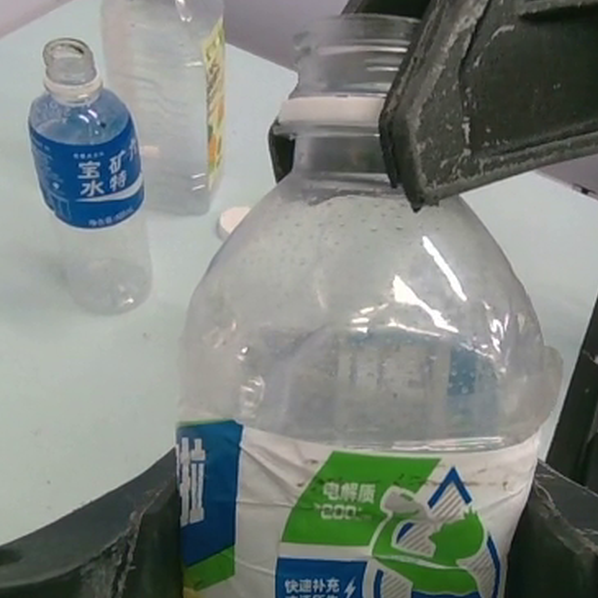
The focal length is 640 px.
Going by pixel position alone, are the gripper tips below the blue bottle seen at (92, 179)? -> yes
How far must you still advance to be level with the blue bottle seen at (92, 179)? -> roughly 26.4 cm
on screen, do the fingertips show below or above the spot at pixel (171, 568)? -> above
